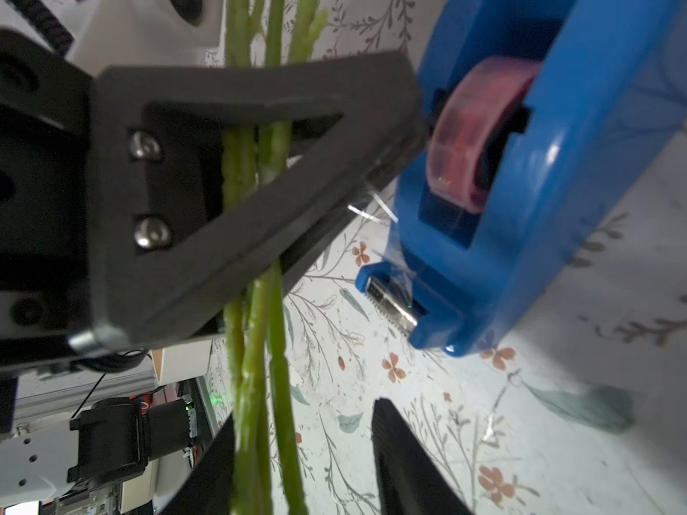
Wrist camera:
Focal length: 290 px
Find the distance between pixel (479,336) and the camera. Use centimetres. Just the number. 10.6
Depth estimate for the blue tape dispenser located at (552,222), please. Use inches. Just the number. 3.3
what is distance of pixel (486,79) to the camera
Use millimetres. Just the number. 75
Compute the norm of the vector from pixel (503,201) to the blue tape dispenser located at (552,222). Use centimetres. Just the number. 1.4
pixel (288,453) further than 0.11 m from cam Nope
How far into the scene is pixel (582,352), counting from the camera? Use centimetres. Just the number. 10.6
